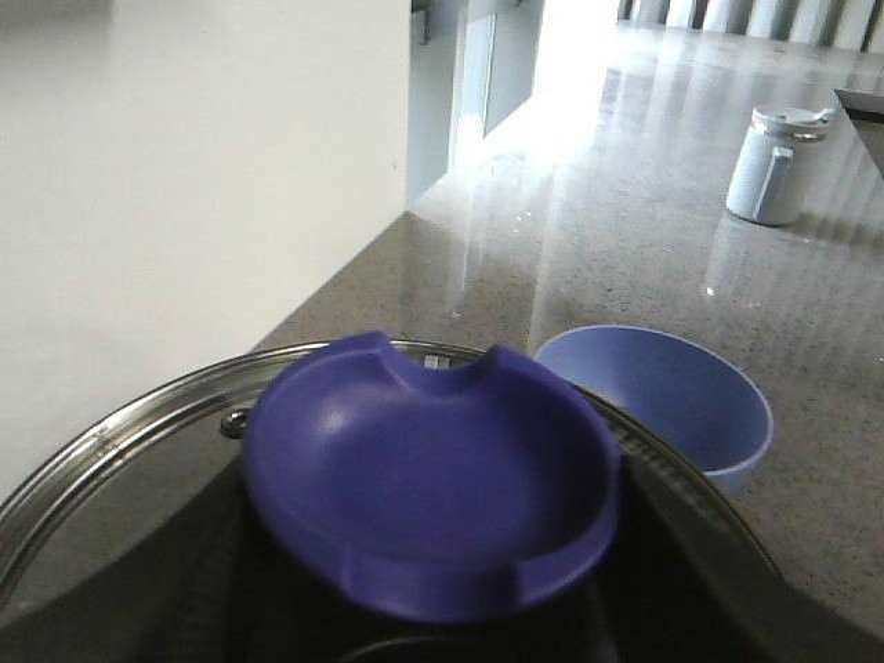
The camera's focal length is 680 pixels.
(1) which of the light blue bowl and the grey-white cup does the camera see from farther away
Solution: The grey-white cup
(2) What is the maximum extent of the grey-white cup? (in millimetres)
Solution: 142 mm
